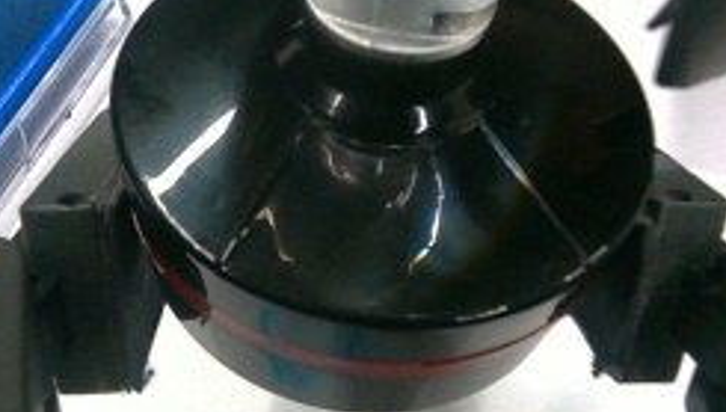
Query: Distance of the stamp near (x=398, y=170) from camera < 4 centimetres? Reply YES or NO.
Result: NO
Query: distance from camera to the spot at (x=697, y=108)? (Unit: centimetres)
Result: It's roughly 16.1 centimetres from the lens.
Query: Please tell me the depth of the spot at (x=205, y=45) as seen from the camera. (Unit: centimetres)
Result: 6.4 centimetres from the camera.
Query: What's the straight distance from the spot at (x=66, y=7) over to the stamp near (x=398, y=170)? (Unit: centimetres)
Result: Somewhere around 14.2 centimetres.
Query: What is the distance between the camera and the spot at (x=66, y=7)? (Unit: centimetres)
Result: Close to 16.4 centimetres.
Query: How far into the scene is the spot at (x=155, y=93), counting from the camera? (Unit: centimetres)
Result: I'd say 6.1 centimetres.
